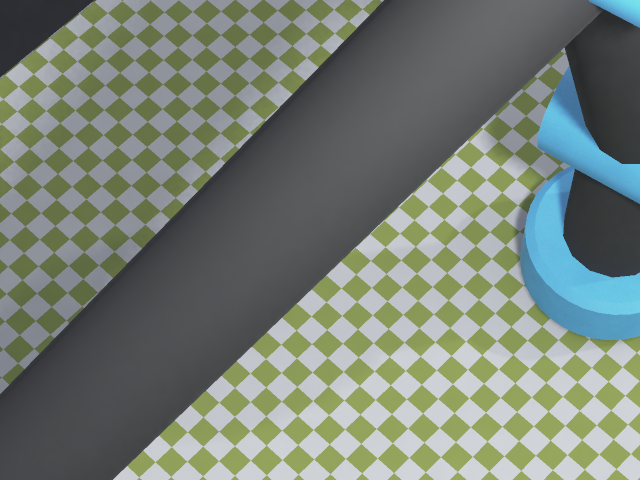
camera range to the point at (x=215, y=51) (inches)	40.6
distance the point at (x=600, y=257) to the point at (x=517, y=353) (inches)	2.6
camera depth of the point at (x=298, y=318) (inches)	37.9
